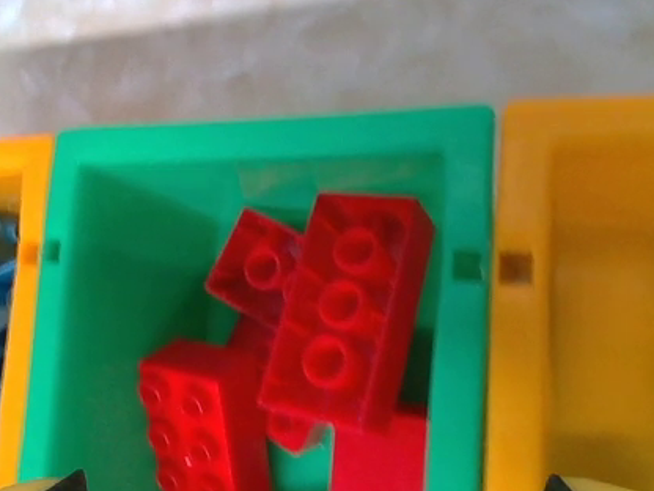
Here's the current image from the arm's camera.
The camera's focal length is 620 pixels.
> Which is the more faraway one, the spot at [536, 436] or the spot at [609, 387]?
the spot at [609, 387]
> Distance from the spot at [481, 373] to the spot at [624, 99]? (Unit: cm)
about 6.0 centimeters
> How far does the camera sit from the spot at [69, 282]? (Unit: cm)
about 16.7 centimeters
